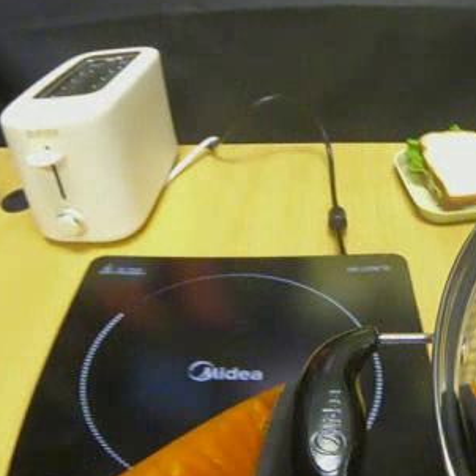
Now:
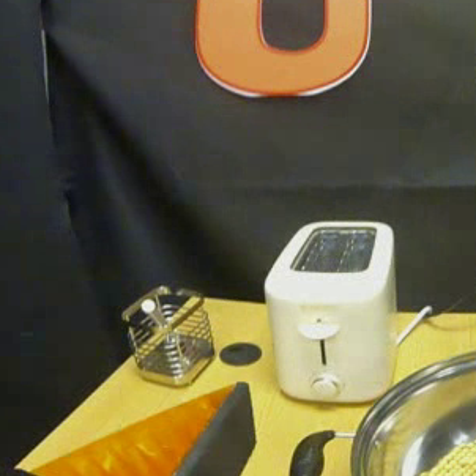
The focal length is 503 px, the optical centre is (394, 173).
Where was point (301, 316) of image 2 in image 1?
[29, 143]
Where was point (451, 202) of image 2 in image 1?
[241, 26]
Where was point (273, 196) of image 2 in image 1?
[62, 35]
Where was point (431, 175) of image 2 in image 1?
out of view
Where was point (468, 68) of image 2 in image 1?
out of view
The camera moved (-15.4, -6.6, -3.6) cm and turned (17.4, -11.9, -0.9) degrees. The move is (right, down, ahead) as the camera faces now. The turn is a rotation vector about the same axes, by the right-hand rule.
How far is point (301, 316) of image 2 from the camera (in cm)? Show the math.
Same point in image 1: (29, 143)
Lens distortion: too large to triangulate
Estimated depth: about 45.1 cm
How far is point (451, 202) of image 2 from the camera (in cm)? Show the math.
Same point in image 1: (241, 26)
Lens distortion: too large to triangulate
Estimated depth: about 76.2 cm
